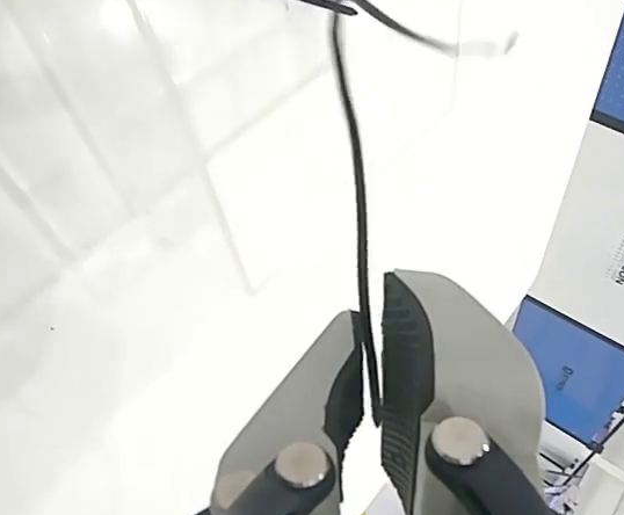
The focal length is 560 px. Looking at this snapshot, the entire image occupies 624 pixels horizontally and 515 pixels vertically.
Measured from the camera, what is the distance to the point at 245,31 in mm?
171

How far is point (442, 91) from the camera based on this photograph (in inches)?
11.09

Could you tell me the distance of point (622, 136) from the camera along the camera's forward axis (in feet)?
7.896

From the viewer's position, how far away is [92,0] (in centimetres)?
13.4

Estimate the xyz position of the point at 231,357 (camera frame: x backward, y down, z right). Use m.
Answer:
(-0.253, 0.043, -0.034)

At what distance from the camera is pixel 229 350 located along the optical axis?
0.815ft

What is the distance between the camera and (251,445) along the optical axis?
8.6cm

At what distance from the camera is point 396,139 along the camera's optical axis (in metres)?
0.269

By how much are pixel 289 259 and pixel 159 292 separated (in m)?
0.067

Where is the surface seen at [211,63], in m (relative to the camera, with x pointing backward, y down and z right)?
(-0.168, -0.056, -0.028)

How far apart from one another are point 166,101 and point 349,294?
0.568 feet

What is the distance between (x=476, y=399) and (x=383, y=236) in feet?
0.750

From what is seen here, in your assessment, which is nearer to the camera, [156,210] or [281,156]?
[156,210]

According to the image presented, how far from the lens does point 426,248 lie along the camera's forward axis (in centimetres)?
37.0

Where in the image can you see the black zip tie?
(357, 139)

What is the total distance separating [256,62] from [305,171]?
56 mm

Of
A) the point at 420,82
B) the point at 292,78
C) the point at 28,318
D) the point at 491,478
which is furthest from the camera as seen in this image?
the point at 420,82

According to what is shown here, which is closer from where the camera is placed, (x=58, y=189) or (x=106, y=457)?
(x=58, y=189)
